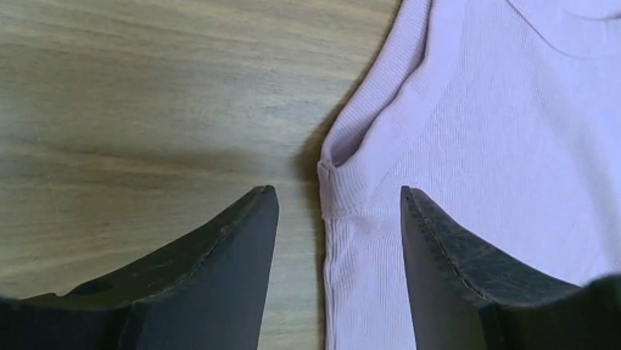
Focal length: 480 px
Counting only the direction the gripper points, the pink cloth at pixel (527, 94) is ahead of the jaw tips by 11.5 centimeters.
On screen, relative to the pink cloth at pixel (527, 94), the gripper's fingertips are lower.
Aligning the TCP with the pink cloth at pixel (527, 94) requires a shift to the right.
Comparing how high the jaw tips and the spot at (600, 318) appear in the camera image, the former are higher.
